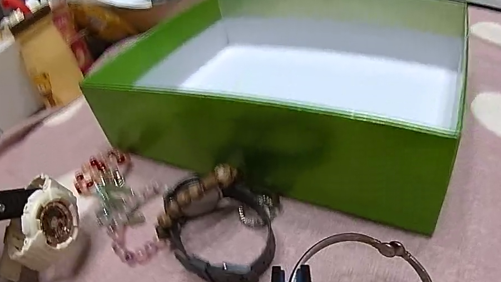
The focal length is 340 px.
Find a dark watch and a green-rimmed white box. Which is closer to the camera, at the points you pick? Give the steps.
Dark watch: pixel (227, 273), depth ≈ 16.8 cm
Green-rimmed white box: pixel (332, 94), depth ≈ 28.8 cm
Depths: 16.8 < 28.8
Closer: dark watch
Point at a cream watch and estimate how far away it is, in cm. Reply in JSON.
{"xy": [45, 232], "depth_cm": 17.3}
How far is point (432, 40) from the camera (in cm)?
28.5
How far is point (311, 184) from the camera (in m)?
0.20
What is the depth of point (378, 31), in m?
0.30
